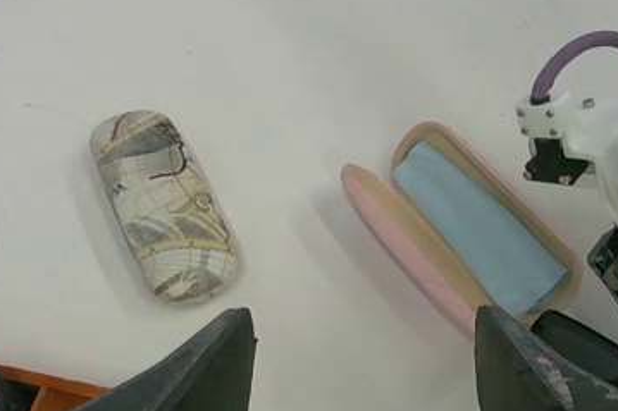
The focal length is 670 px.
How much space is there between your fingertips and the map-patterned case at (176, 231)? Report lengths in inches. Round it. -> 12
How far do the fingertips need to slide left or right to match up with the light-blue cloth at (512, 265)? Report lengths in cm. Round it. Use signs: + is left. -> -9
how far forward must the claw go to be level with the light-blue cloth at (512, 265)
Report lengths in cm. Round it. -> 18
